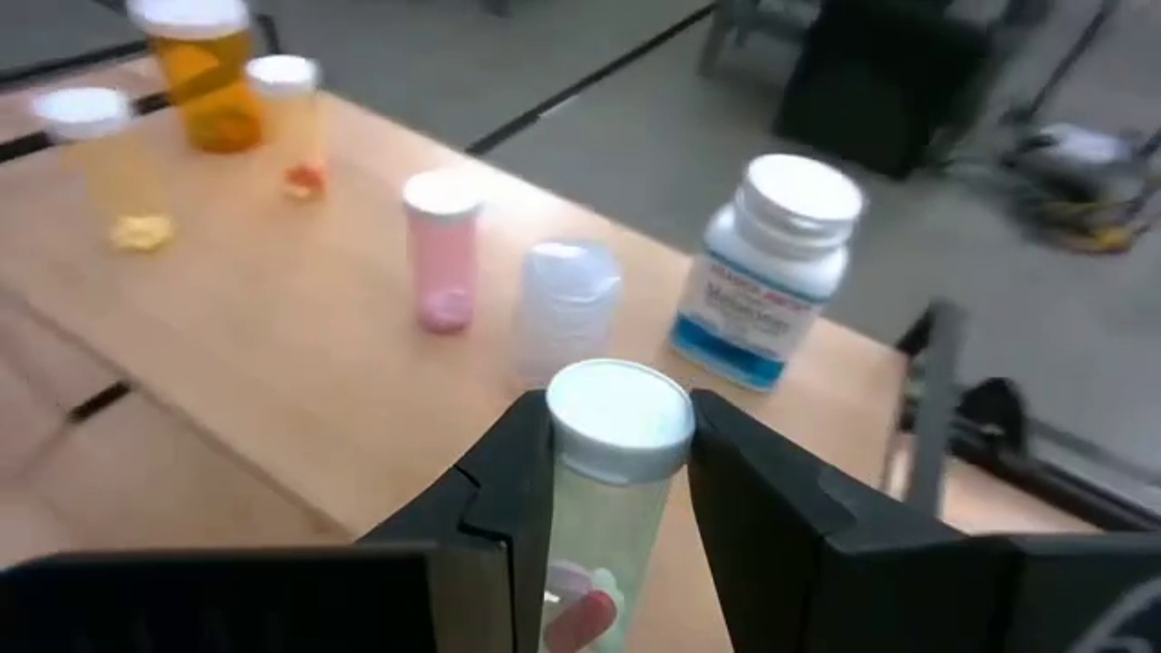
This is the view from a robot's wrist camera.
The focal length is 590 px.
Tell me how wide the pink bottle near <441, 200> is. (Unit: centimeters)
Somewhere near 2.3 centimeters.
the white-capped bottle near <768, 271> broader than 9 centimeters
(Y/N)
N.
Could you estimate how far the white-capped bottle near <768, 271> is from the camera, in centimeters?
20.3 centimeters from the camera.
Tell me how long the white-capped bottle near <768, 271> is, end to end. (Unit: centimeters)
Best guess, 8.7 centimeters.
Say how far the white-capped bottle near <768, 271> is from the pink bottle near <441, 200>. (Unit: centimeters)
My estimate is 11.4 centimeters.
